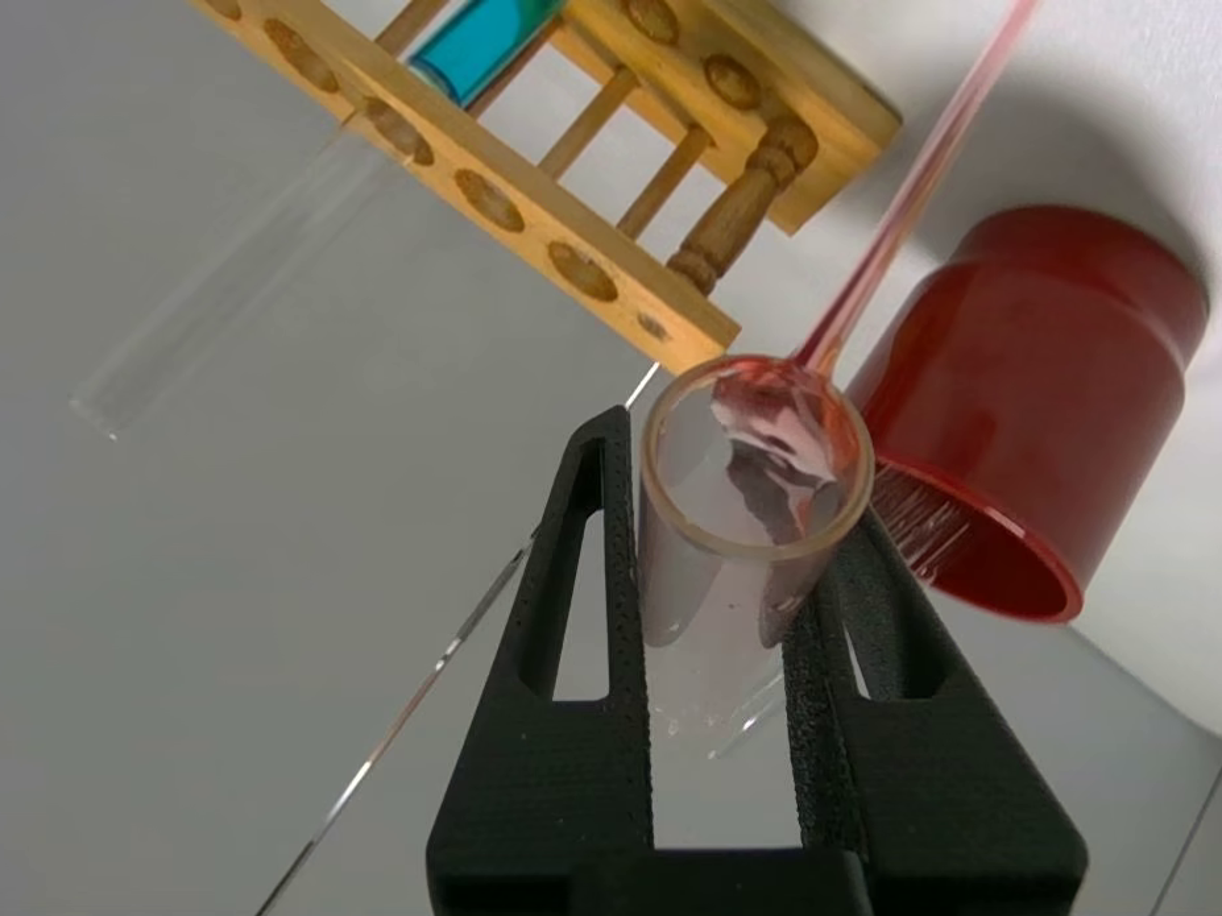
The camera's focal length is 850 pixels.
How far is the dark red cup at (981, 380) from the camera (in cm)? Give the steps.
Physical size ≈ 7.3 cm
Endpoints: (885, 333), (1150, 465)
Apparent size = sqrt((1150 - 885)^2 + (465 - 333)^2) = 296 px
Distance = focal length * physical size / apparent size = 850 * 7.3 / 296 = 21.0 cm
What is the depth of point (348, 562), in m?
0.400
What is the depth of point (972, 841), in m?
0.068
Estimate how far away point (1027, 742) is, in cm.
47.3
